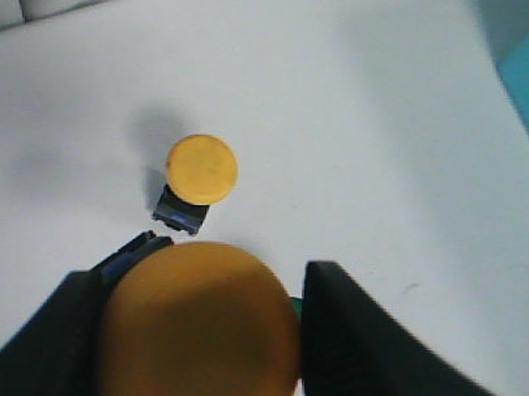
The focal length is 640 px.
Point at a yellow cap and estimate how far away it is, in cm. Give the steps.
Pixel: (201, 167)
Edge pixels: (166, 169), (237, 169)
Size in pixels = 237 - 166 = 71 px
Real size ≈ 3.8 cm
Distance from the camera = focal length × real size / size in pixels = 640 × 3.8 / 71 = 34.3 cm
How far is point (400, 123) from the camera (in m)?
0.46
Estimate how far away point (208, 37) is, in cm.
45.4
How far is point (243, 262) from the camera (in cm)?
11.1
